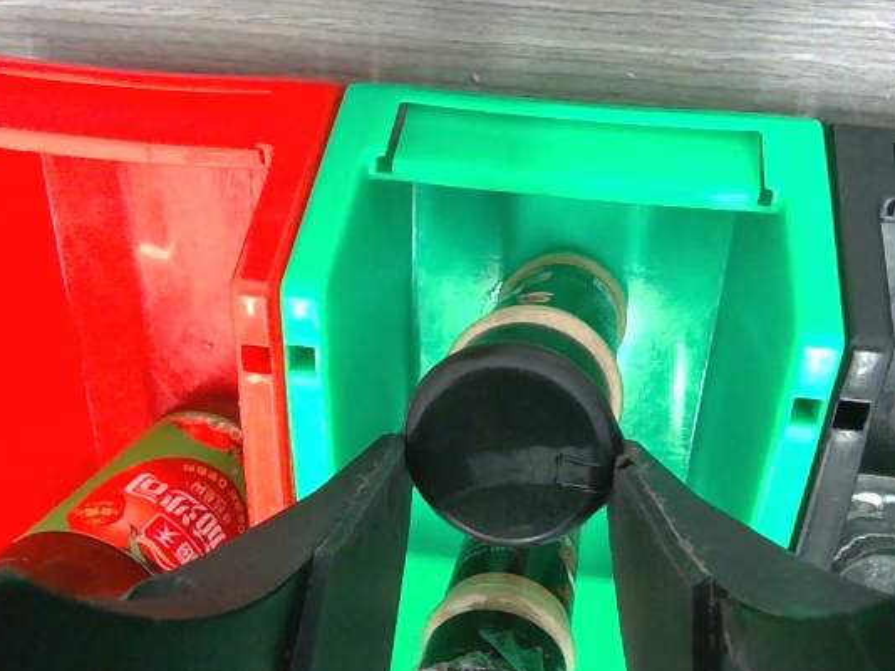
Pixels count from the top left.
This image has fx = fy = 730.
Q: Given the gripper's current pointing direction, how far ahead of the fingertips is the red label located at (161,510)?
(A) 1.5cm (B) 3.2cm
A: (A)
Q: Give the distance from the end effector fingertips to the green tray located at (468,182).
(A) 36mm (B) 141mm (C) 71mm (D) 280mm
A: (C)
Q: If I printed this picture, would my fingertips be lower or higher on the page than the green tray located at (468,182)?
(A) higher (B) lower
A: (B)
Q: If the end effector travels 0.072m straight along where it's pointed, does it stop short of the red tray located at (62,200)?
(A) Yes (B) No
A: (A)
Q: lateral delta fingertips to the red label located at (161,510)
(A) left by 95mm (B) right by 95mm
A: (A)
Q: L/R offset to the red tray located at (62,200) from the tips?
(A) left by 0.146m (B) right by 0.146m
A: (A)
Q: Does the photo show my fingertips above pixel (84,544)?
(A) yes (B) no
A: (A)
